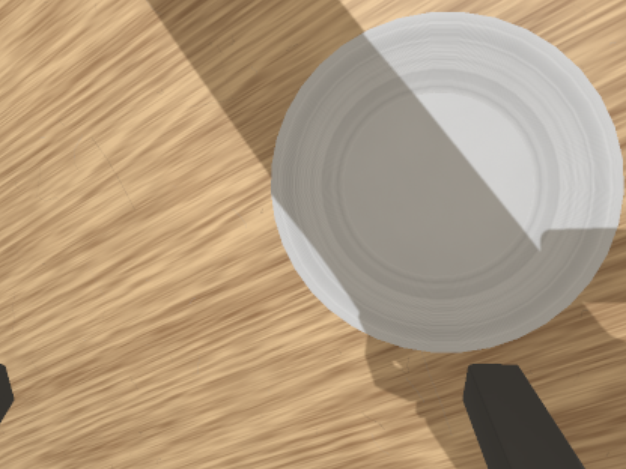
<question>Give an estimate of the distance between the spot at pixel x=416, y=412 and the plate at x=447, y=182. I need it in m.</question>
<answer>0.156 meters</answer>
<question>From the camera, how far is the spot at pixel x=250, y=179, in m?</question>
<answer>0.387 meters</answer>
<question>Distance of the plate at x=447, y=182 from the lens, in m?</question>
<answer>0.347 meters</answer>
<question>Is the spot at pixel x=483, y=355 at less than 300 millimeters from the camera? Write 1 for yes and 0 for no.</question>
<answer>0</answer>
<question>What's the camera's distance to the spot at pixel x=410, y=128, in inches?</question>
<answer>13.6 inches</answer>
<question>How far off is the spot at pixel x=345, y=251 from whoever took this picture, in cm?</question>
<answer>36.9 centimeters</answer>
